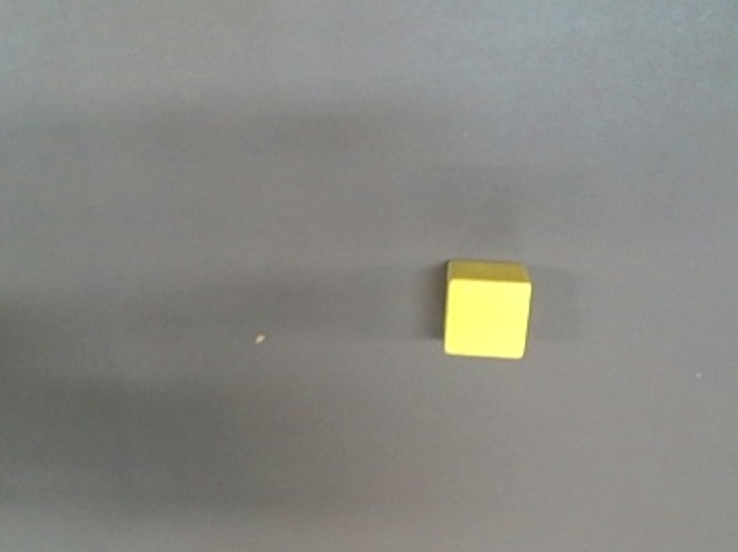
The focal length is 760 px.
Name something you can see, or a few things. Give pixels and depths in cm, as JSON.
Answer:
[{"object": "block", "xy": [489, 309], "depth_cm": 46.8}]

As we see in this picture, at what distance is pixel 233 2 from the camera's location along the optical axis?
47.3 cm

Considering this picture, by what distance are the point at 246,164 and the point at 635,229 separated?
255 millimetres

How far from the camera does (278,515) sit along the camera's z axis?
57.2cm

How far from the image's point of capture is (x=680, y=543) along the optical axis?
0.547 metres

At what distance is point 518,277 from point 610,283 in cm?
7.2

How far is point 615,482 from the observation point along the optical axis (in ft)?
1.766

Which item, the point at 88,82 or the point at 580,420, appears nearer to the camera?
the point at 88,82

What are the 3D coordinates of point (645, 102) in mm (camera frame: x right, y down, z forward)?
(169, -106, 467)

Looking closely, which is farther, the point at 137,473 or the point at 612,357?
the point at 137,473

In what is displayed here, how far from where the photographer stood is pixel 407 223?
502 millimetres

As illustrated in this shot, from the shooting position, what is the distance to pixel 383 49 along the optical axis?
18.61 inches

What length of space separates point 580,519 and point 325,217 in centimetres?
29.3

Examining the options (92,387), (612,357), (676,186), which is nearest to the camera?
(676,186)

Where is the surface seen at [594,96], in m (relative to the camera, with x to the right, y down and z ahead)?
(0.138, -0.109, 0.469)

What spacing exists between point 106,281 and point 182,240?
6.4cm

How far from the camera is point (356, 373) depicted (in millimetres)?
534

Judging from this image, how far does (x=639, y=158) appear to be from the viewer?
18.76 inches
